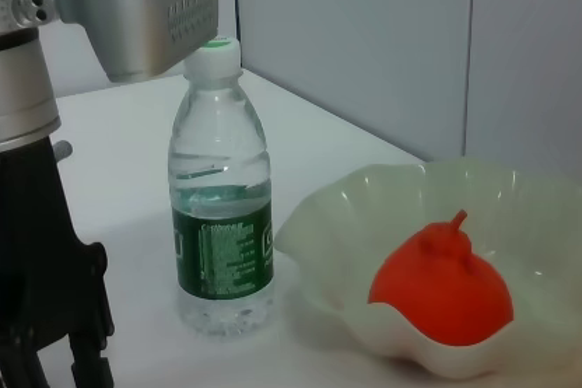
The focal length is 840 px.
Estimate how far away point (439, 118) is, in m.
0.730
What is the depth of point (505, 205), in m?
0.588
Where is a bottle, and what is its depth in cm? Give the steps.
Location: (220, 198)
Endpoints: (170, 188), (270, 185)
Span in the image = √((270 - 170)² + (188 - 185)²) = 100 px
True span ≈ 5.8 cm
Depth = focal length × true span / span in the image = 840 × 5.8 / 100 = 48.7 cm
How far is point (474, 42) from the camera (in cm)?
67.2
